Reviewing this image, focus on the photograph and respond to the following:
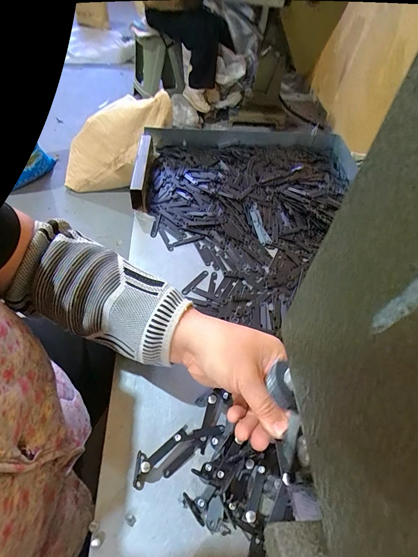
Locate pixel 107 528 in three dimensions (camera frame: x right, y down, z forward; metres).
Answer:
(-0.086, 0.212, 0.272)

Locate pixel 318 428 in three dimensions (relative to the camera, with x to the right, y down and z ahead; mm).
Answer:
(33, 45, 97)

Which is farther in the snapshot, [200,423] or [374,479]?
[200,423]

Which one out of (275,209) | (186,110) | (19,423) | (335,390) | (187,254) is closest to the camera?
(335,390)

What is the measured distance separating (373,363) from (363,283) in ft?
0.058

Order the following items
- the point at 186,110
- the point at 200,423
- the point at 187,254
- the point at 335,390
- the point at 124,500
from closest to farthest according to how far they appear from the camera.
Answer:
the point at 335,390, the point at 124,500, the point at 200,423, the point at 187,254, the point at 186,110

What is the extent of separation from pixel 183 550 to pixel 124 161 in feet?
5.455

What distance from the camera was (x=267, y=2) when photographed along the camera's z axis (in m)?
1.867

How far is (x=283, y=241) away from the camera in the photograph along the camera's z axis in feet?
1.639

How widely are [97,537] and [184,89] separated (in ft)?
8.182

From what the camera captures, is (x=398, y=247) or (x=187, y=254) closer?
(x=398, y=247)

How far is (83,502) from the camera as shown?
388mm

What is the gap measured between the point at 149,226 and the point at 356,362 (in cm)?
45.9

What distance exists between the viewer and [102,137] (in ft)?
5.229

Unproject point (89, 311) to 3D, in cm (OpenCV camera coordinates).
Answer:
(-11.7, 3.2, 31.5)

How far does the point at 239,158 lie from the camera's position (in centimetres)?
62.3

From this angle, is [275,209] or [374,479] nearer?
[374,479]

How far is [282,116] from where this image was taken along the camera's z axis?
2.210 meters

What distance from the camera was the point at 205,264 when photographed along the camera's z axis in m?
0.464

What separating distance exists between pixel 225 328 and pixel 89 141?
1.616 m

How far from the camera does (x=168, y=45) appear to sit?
226.1 centimetres

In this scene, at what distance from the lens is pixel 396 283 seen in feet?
0.204

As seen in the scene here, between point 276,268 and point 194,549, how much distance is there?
331mm
